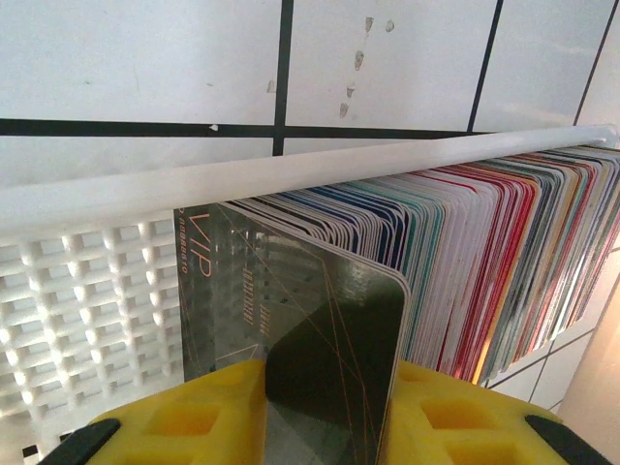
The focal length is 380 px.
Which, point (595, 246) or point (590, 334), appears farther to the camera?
point (590, 334)

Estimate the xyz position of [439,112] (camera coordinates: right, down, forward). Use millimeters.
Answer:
(55, -52, 162)

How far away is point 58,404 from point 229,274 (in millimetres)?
81

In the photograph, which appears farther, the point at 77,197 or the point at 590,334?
the point at 590,334

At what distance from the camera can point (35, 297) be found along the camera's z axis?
0.342ft

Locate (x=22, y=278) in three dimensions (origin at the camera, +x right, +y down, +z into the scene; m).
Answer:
(-0.076, 0.011, 0.101)

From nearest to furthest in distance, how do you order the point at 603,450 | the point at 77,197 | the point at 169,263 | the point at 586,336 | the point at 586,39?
the point at 77,197 < the point at 169,263 < the point at 586,39 < the point at 586,336 < the point at 603,450

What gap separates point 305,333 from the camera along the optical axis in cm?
7.3

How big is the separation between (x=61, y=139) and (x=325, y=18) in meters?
0.084

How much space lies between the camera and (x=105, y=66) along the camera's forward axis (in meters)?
0.094

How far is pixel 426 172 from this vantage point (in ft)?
0.384

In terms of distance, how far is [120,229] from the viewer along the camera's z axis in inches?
4.24

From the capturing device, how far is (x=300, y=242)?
0.068 meters

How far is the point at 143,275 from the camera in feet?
0.377

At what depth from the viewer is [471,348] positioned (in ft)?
0.430

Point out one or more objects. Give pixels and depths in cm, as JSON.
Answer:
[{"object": "white slotted tray", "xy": [87, 291], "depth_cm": 11.0}]

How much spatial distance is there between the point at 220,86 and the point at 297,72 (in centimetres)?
2.6

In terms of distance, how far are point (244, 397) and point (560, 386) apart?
467mm
